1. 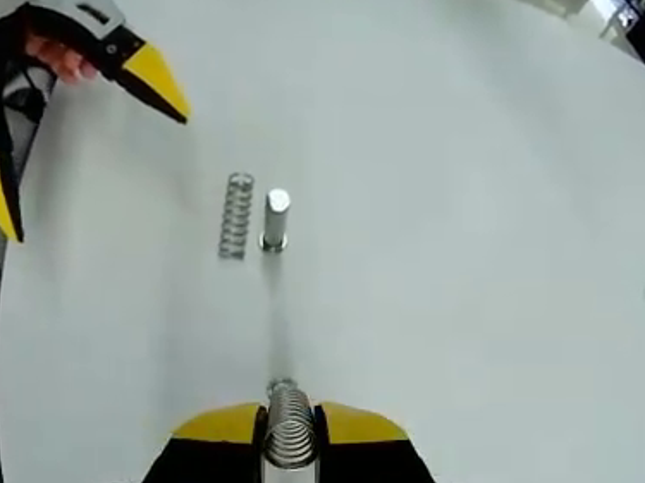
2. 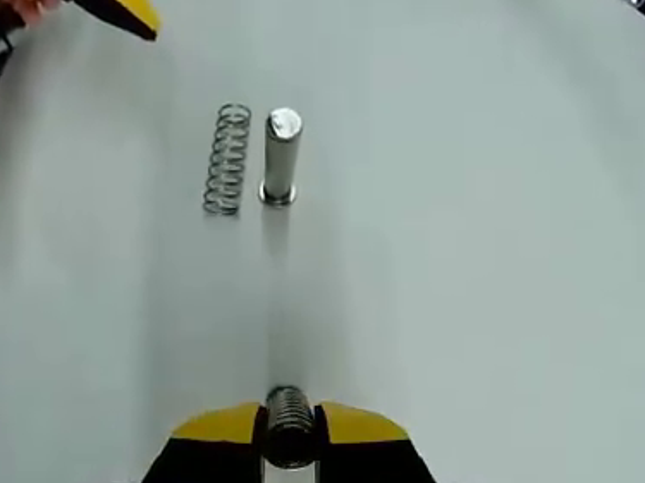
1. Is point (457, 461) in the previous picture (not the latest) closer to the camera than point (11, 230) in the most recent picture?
no
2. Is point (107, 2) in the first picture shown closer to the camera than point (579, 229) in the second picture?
yes
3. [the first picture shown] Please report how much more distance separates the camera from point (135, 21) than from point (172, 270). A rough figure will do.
about 3 in
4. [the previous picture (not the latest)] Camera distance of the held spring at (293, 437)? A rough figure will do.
about 4 in
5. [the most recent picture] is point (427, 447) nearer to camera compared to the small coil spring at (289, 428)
no
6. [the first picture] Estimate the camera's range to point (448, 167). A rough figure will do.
about 10 in
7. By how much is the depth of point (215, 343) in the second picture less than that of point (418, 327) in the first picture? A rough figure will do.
3 in
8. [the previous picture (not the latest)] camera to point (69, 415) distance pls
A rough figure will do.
about 6 in
